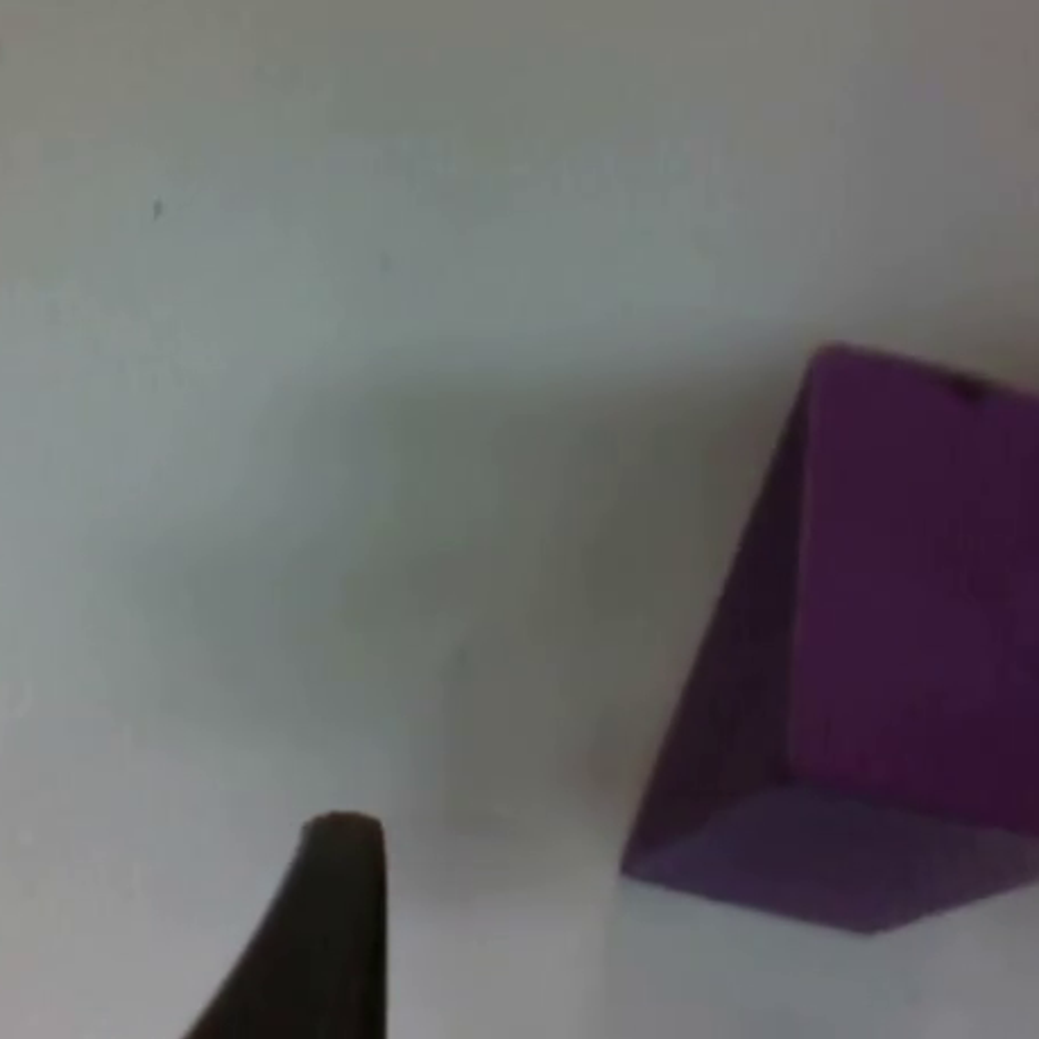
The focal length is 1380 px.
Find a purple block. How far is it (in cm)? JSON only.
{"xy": [920, 637], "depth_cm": 12.0}
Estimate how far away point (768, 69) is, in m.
0.127
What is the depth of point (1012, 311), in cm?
13.4
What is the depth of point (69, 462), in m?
0.137
